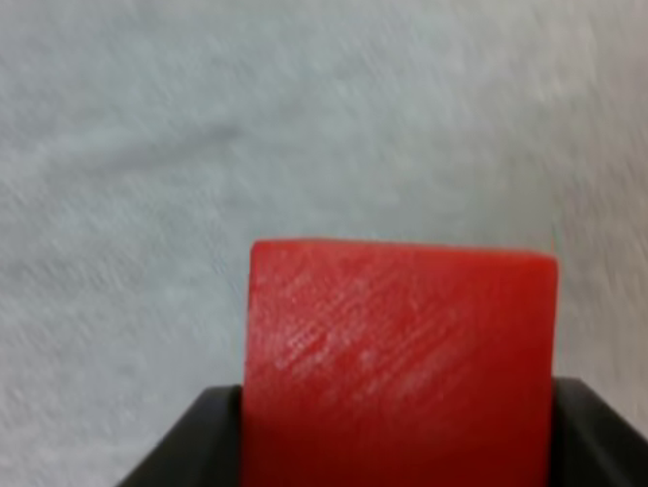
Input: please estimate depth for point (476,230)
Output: 37.4 cm
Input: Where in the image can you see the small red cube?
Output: (396,389)
